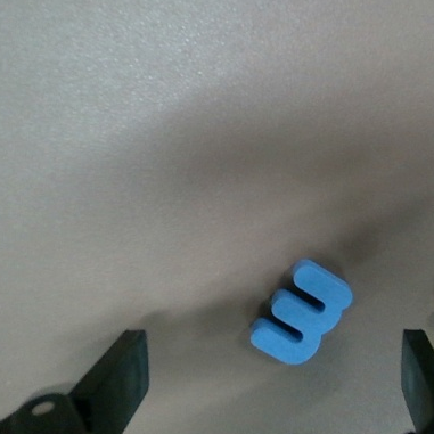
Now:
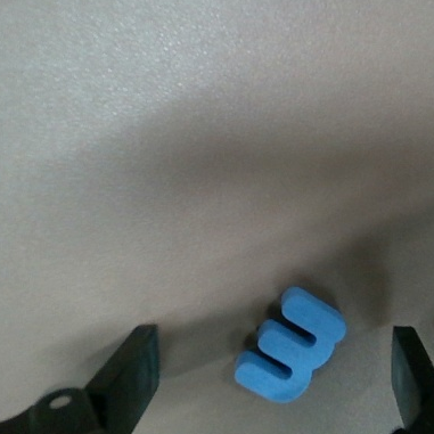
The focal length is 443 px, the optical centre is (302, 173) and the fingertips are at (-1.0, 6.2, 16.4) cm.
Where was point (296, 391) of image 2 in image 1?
[307, 354]
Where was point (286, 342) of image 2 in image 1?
[297, 308]
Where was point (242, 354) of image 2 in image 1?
[257, 320]
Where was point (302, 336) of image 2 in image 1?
[312, 303]
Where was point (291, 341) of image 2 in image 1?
[302, 307]
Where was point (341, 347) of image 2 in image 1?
[347, 314]
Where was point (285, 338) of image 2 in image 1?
[296, 305]
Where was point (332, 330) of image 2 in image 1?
[339, 298]
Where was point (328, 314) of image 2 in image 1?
[336, 284]
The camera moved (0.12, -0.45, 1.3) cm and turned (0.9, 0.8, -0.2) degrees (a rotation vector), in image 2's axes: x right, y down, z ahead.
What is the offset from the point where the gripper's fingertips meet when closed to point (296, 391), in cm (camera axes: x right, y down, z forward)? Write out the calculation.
In image 1: (307, 354)
Lens distortion: small
Corrected for the turn = (307, 354) rotated by (-0.9, -0.8, 0.2) degrees = (300, 362)
Parallax in y = 362 − 391 = -29 px
Pixels from centre = 362 − 173 = 189 px
Depth = (focal length × move down − pixels from centre × move ahead) / parallax = (443 × (-0.45) − 189 × 1.3) / (-29) = (-199.35 − 245.7) / (-29) = -445.05 / (-29) = 15.3 cm
Right of the camera = (x − centre x) × depth / focal length = (296 − 302) × 15.3 / 443 = -0.2 cm
Down from the camera = (y − centre y) × depth / focal length = (391 − 173) × 15.3 / 443 = 7.5 cm
From the fingertips = (right, down, depth) − fingertips = (-0.2, 7.5, 15.3) − (-1.0, 6.2, 16.4) = (0.8, 1.3, -1.1) cm
Between the fingers? maybe
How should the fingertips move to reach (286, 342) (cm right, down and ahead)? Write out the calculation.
In image 1: (297, 308)
Lens distortion: small
Corrected for the turn = (297, 308) rotated by (-0.9, -0.8, 0.2) degrees = (290, 316)
Parallax in y = 316 − 342 = -26 px
Pixels from centre = 316 − 173 = 143 px
Depth = (focal length × move down − pixels from centre × move ahead) / parallax = (443 × (-0.45) − 143 × 1.3) / (-26) = (-199.35 − 185.9) / (-26) = -385.25 / (-26) = 14.8 cm
Right of the camera = (x − centre x) × depth / focal length = (286 − 302) × 14.8 / 443 = -0.5 cm
Down from the camera = (y − centre y) × depth / focal length = (342 − 173) × 14.8 / 443 = 5.6 cm
From the fingertips = (right, down, depth) − fingertips = (-0.5, 5.6, 14.8) − (-1.0, 6.2, 16.4) = (0.5, -0.6, -1.6) cm
Between the fingers? yes
